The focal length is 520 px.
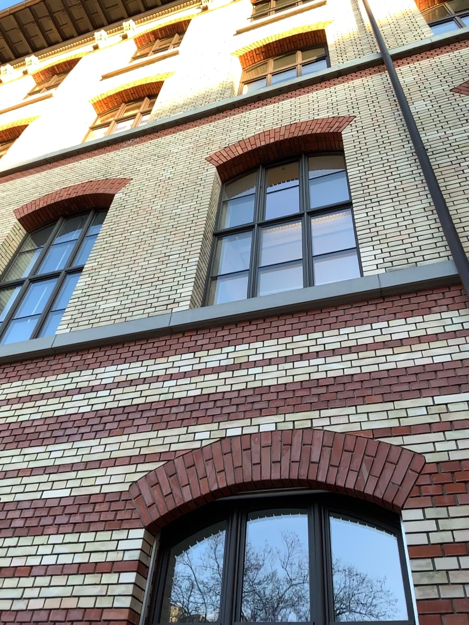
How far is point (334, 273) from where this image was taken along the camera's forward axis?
191 inches

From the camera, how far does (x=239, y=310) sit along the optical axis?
15.6 ft

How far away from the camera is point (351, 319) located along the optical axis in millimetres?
4309

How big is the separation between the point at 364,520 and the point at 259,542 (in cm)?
154

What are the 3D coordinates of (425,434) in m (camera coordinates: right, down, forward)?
(1.24, 0.83, 3.37)

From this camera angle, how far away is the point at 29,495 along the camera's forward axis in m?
4.09

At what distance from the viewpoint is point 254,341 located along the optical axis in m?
4.49

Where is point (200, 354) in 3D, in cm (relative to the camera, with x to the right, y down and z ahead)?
(-29, 42, 459)

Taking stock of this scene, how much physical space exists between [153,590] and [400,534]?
5.67 ft

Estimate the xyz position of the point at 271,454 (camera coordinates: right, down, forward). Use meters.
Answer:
(0.26, 1.04, 3.66)

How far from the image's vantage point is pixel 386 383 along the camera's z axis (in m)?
3.75

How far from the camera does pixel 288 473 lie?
3.54 metres

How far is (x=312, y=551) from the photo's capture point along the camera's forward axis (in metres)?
3.31

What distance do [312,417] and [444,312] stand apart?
130cm

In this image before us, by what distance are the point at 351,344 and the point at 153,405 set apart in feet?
5.59

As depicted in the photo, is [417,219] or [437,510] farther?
[417,219]

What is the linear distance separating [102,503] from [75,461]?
0.52m

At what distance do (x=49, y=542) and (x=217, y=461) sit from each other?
4.36 ft

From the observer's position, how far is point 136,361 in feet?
15.8
